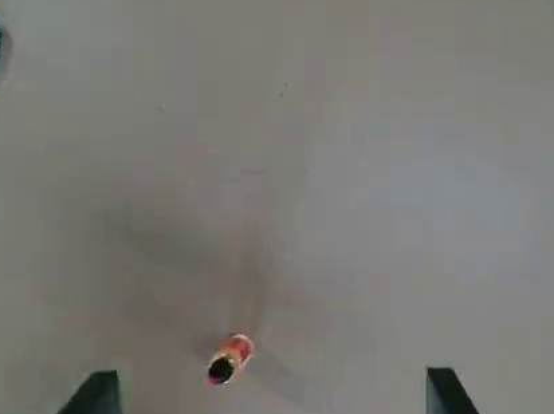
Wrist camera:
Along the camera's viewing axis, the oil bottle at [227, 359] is 20.8 in out.
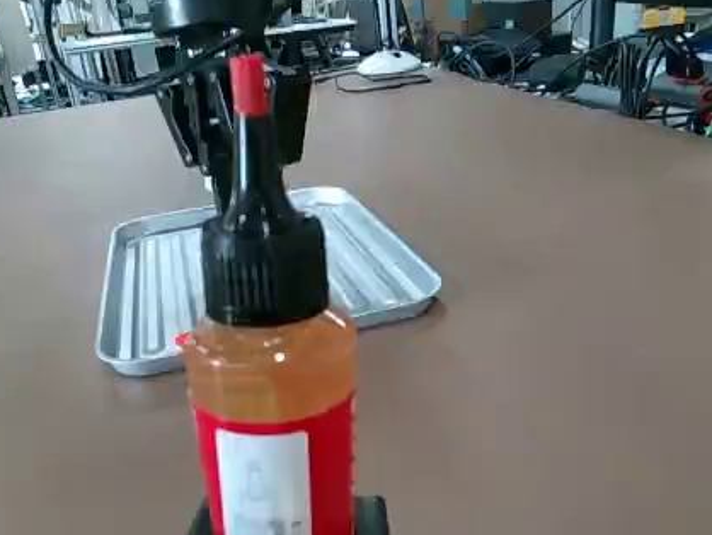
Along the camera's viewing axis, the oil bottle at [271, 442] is 4.3 in out.
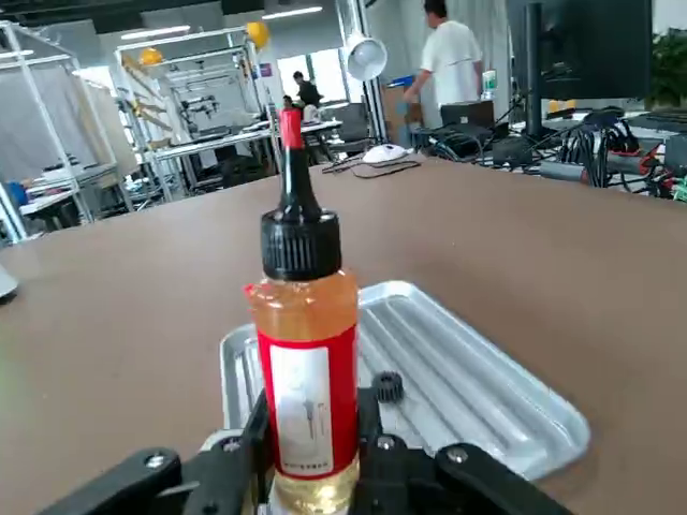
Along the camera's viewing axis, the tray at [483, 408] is 10.4 in out.
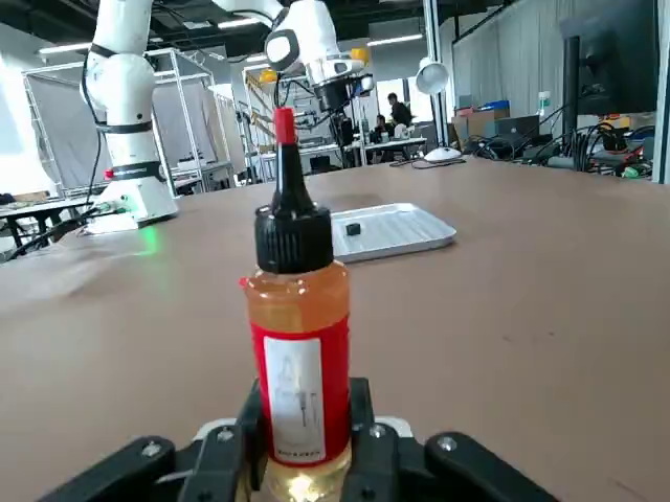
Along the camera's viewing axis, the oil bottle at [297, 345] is 4.4 in out.
